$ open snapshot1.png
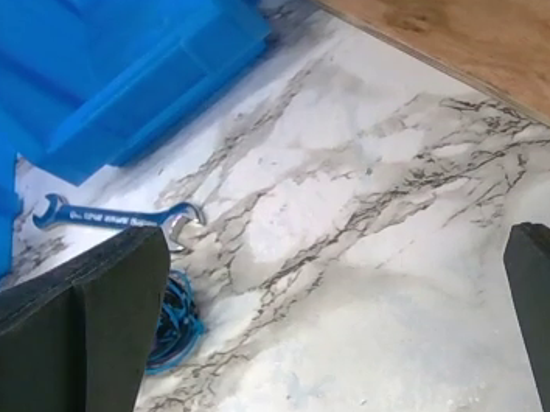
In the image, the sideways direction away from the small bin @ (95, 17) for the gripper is right.
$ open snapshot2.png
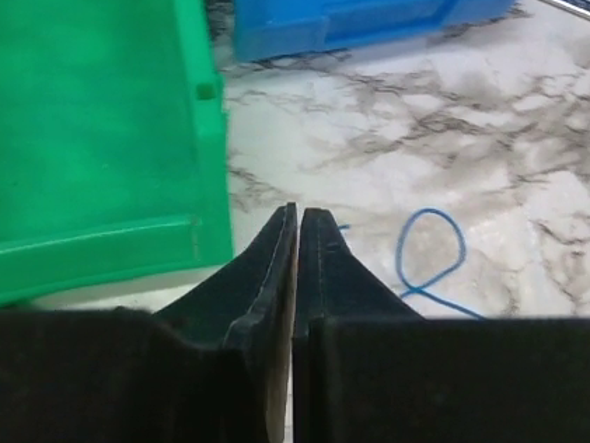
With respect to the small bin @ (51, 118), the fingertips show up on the right side of the frame.
